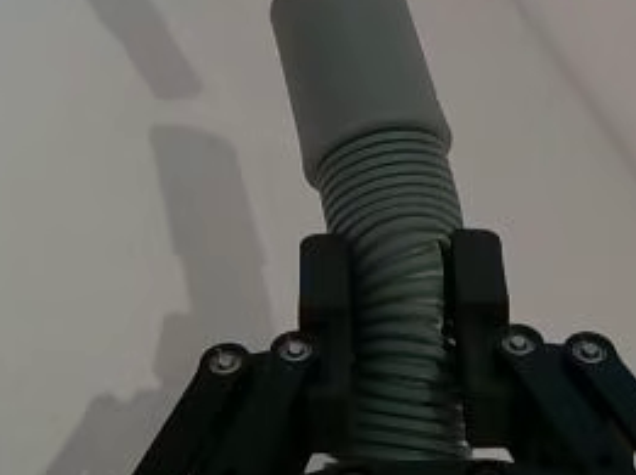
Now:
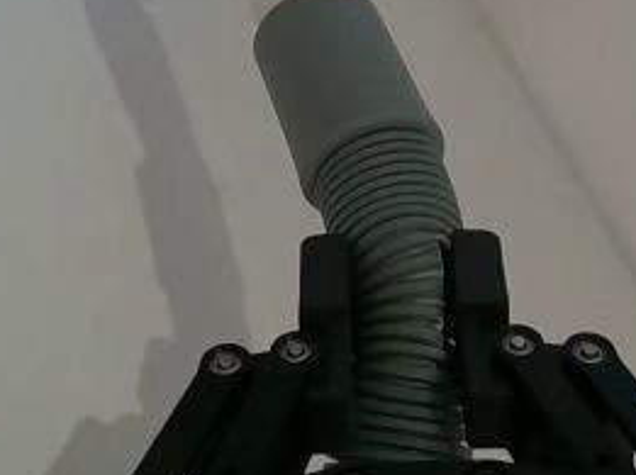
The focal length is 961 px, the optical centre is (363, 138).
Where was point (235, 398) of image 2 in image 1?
on the gripper
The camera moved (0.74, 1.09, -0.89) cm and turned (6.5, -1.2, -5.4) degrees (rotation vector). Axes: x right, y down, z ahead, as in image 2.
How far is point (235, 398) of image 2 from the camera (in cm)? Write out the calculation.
Same point in image 1: it moves with the camera, so can't triangulate
Depth ≈ 14.4 cm
